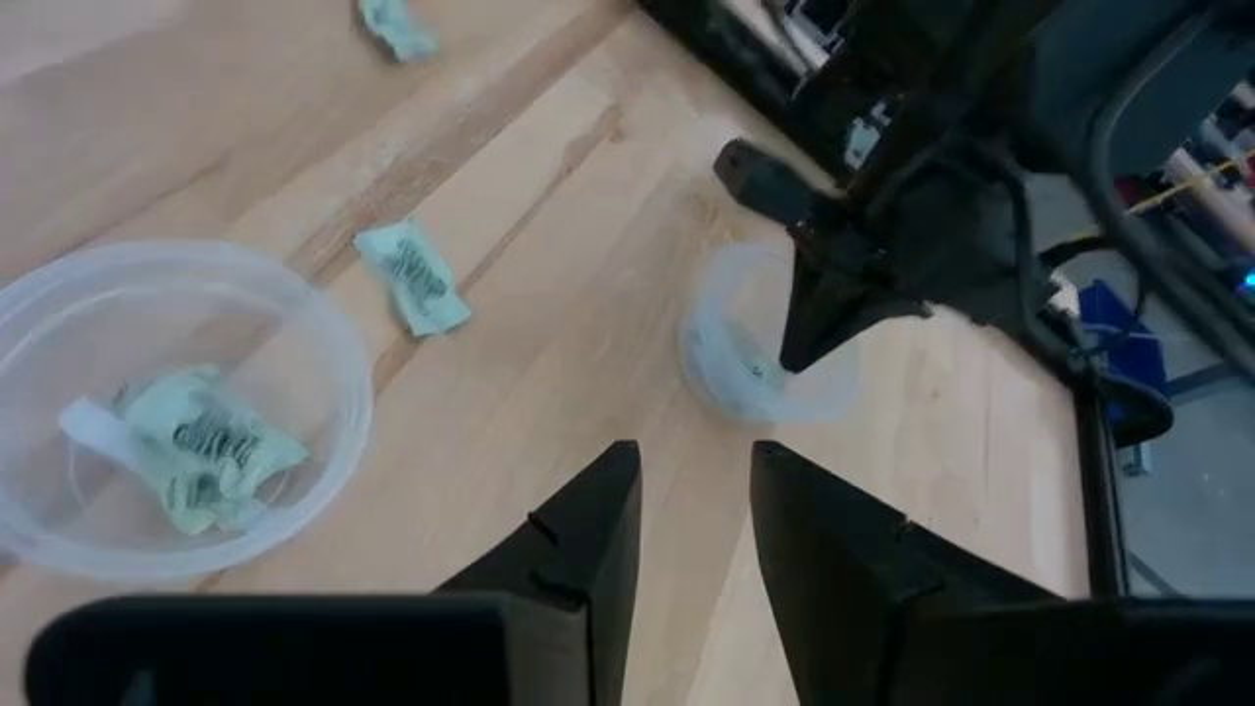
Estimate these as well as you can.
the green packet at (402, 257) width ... 1 in
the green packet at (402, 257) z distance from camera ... 12 in
